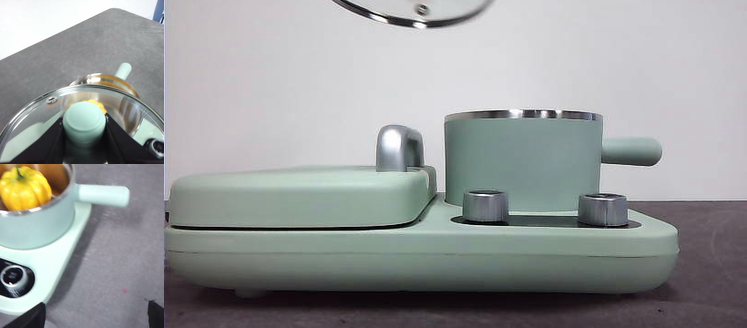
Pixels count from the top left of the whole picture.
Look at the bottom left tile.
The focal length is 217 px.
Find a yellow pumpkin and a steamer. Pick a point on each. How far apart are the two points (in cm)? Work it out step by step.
Yellow pumpkin: pixel (23, 187), depth ≈ 33.4 cm
Steamer: pixel (34, 221), depth ≈ 28.8 cm
Offset across the image ≈ 6.5 cm
Depth offset = 33.4 - 28.8 = 4.6 cm
Total distance = √(offset across the image² + depth offset²) = √(6.5² + 4.6²) = 8.0 cm
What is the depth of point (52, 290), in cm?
31.2
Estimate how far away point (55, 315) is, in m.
0.343
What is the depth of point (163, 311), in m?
0.106
